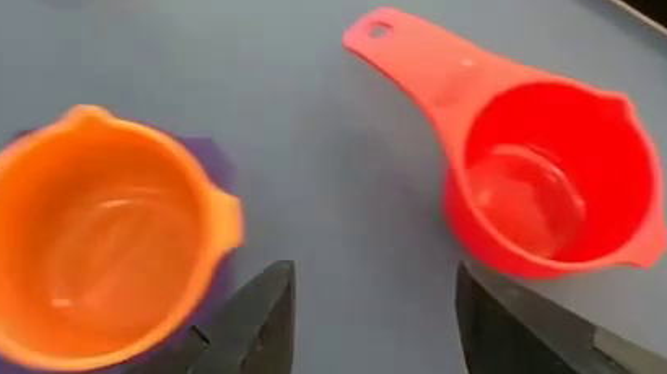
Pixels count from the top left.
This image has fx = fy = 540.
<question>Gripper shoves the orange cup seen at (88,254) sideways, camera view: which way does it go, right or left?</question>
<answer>left</answer>
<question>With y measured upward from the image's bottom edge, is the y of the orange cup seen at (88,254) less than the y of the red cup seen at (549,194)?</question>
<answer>yes</answer>
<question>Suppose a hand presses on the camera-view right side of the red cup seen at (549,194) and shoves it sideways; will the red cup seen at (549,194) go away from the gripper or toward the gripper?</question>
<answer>toward the gripper</answer>
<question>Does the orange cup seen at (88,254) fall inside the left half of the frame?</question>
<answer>yes</answer>
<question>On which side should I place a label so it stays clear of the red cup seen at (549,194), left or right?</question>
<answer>left</answer>
